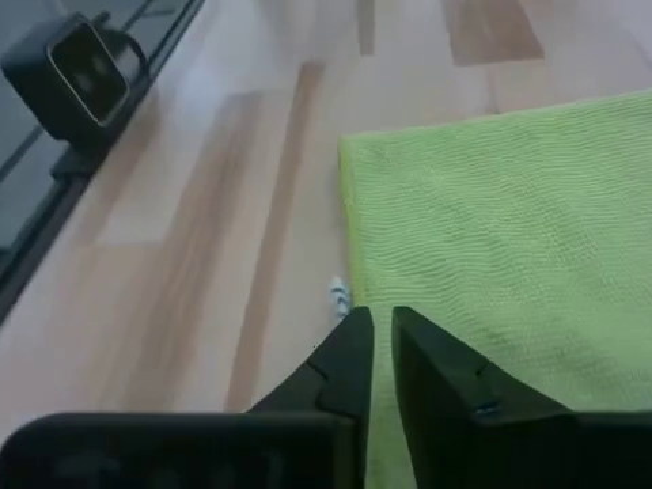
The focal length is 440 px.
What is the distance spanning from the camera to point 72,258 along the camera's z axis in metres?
0.18

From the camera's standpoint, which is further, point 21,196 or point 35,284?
point 21,196

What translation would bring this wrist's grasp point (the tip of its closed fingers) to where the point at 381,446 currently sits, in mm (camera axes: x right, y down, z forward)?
(1, 33, 3)

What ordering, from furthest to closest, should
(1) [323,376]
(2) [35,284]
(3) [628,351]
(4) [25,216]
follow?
1. (4) [25,216]
2. (2) [35,284]
3. (3) [628,351]
4. (1) [323,376]

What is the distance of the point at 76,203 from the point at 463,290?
179mm

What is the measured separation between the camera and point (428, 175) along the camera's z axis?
17.2cm

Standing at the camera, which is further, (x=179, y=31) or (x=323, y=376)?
(x=179, y=31)

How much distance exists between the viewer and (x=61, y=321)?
16.4 cm

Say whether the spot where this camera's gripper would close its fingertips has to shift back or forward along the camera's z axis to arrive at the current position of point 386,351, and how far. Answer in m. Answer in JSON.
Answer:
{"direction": "forward", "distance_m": 0.020}

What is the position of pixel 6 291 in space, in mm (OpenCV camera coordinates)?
(-129, 19, 180)

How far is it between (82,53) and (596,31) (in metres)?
0.27

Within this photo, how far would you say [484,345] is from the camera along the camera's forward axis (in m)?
0.12

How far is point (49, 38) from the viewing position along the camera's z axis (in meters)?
0.21

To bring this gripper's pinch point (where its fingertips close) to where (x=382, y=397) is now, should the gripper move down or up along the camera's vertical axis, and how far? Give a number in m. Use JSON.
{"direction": "down", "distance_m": 0.023}

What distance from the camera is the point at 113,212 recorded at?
0.657 feet

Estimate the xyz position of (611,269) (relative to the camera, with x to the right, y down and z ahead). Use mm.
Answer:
(88, 8, 133)

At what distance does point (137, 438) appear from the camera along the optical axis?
3.5 cm

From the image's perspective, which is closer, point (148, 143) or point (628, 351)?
point (628, 351)

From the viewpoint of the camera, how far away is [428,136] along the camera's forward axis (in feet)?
0.61

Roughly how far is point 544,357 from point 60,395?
0.486 ft

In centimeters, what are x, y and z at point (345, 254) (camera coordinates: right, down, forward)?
(0.7, 0.4, 16.0)

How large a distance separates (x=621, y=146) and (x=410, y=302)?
0.351 feet

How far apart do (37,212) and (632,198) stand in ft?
0.82

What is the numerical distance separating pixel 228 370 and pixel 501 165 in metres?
0.12

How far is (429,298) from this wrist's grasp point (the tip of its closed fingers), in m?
0.03

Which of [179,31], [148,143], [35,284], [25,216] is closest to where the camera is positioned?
[35,284]

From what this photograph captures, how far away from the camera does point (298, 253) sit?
16.5cm
